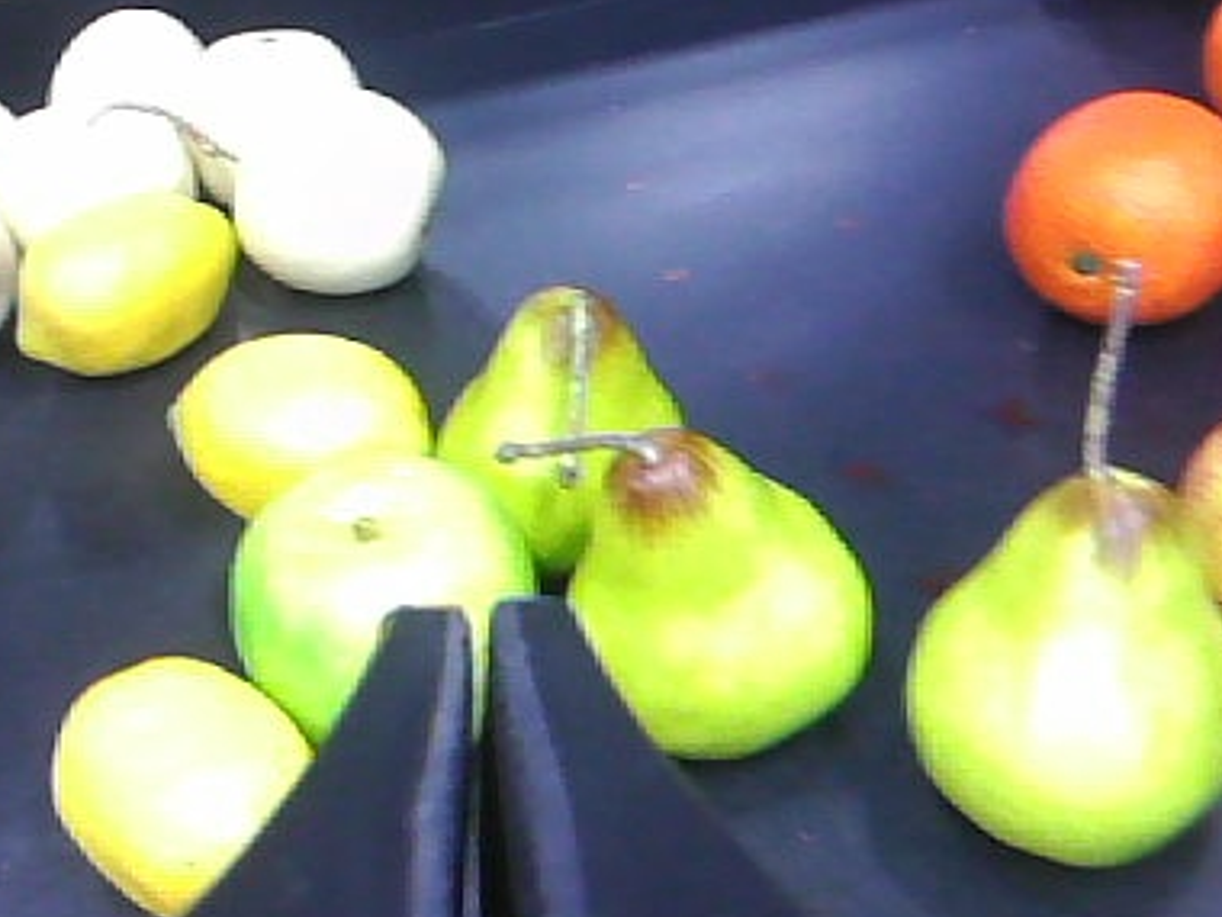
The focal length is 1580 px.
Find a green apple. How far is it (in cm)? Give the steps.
Pixel: (368, 535)
Opposite edges: (236, 639), (514, 528)
Span in pixels = sqrt((514 - 236)^2 + (639 - 528)^2) = 299 px
Real span ≈ 7.8 cm
Distance = focal length * real span / span in pixels = 1580 * 7.8 / 299 = 41.2 cm
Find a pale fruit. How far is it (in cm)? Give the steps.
Pixel: (291, 403)
Opposite edges: (182, 452), (406, 370)
Span in pixels = sqrt((406 - 182)^2 + (452 - 370)^2) = 239 px
Real span ≈ 7.6 cm
Distance = focal length * real span / span in pixels = 1580 * 7.6 / 239 = 50.2 cm
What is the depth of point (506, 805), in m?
0.10
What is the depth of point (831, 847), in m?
0.39
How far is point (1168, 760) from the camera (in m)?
0.35
